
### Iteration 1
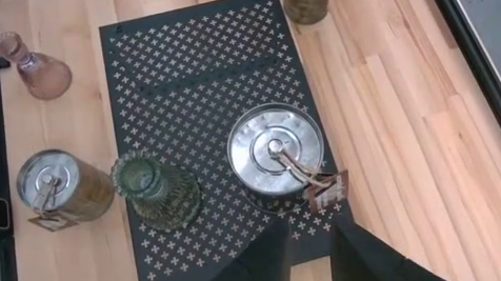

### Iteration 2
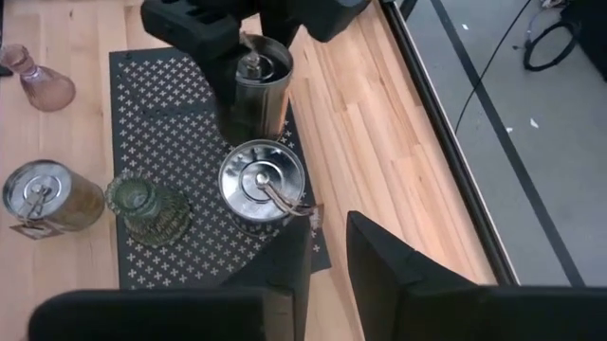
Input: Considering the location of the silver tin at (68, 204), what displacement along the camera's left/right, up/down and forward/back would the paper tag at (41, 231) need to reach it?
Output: Right by 4.2 cm, up by 3.6 cm and back by 0.9 cm
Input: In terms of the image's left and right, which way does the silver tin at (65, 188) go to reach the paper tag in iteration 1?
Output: Right
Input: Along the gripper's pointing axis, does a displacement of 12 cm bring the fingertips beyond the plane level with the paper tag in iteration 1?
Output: No
